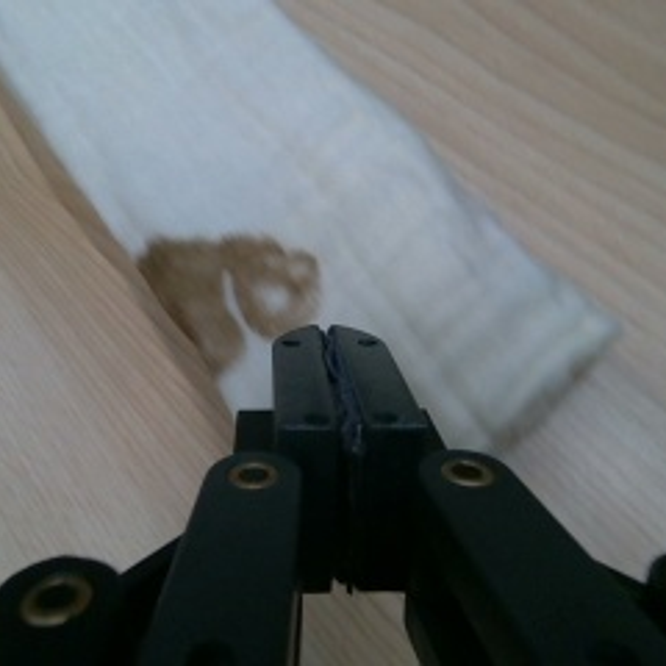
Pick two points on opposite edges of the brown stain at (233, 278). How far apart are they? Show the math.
True size ≈ 3.2 cm
Endpoints: (171, 314), (285, 250)
Apparent size = sqrt((285 - 171)^2 + (314 - 250)^2) = 131 px
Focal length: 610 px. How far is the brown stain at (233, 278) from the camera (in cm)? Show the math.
Distance from the camera = focal length * true size / apparent size = 610 * 3.2 / 131 = 14.9 cm
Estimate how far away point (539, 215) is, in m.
0.146
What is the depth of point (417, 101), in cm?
16.3
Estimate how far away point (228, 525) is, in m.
0.061
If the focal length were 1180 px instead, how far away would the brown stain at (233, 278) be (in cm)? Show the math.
Distance from the camera = focal length * true size / apparent size = 1180 * 3.2 / 131 = 28.8 cm
